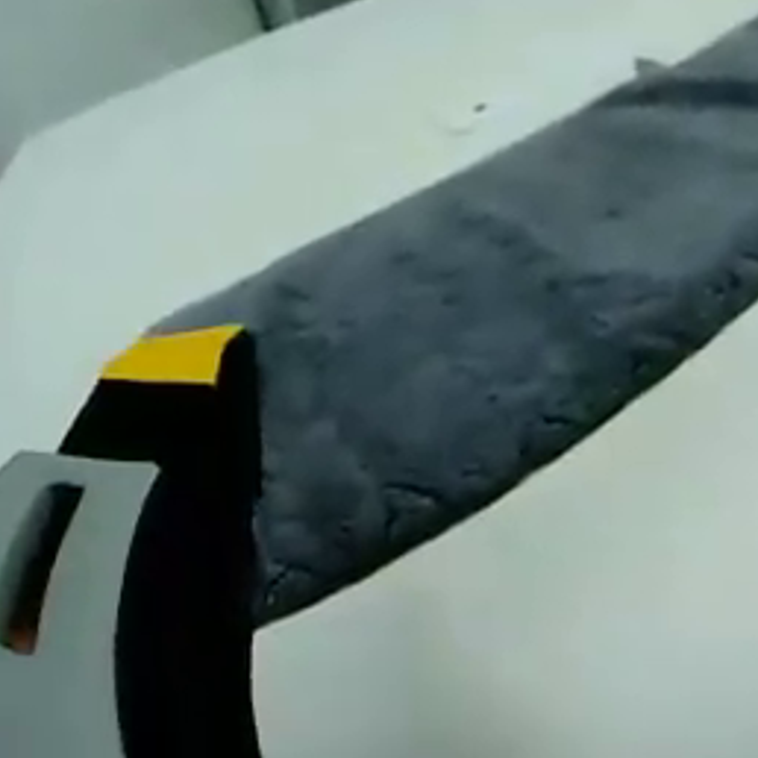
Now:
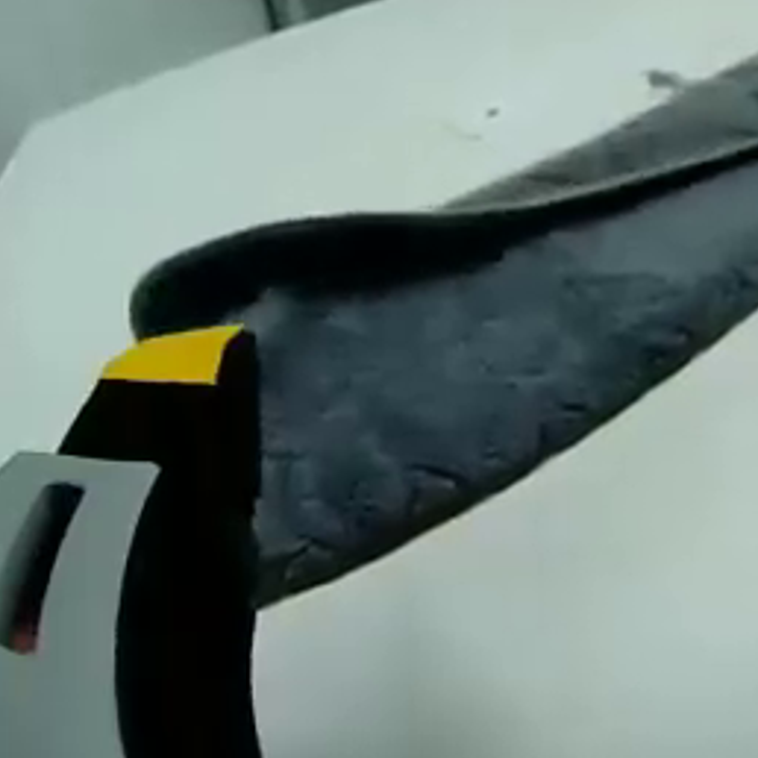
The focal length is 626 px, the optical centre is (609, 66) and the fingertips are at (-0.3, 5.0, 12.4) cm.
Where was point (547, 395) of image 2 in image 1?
[529, 407]
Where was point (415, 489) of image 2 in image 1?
[392, 508]
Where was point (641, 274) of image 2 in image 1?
[626, 273]
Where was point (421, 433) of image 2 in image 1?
[399, 451]
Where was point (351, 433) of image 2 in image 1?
[328, 453]
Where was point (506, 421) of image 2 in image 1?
[486, 437]
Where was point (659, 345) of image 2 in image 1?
[644, 350]
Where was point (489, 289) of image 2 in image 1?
[471, 295]
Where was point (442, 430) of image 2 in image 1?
[419, 448]
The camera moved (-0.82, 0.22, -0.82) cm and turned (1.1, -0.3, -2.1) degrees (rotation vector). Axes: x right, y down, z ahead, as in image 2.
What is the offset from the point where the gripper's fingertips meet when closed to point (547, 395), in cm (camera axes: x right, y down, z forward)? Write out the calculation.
In image 1: (529, 407)
Lens distortion: too large to triangulate
Depth by eye: about 18.9 cm
Right of the camera: about -2.1 cm
Down from the camera: about 11.0 cm
Offset = (right, down, depth) - fingertips = (-2.1, 11.0, 18.9) - (-0.3, 5.0, 12.4) = (-1.8, 6.0, 6.5) cm
Between the fingers? no
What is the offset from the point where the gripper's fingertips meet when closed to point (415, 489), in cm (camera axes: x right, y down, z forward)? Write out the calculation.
In image 1: (392, 508)
Lens distortion: too large to triangulate
Depth by eye: about 15.1 cm
Right of the camera: about -5.9 cm
Down from the camera: about 12.8 cm
Offset = (right, down, depth) - fingertips = (-5.9, 12.8, 15.1) - (-0.3, 5.0, 12.4) = (-5.6, 7.8, 2.7) cm
Between the fingers? no
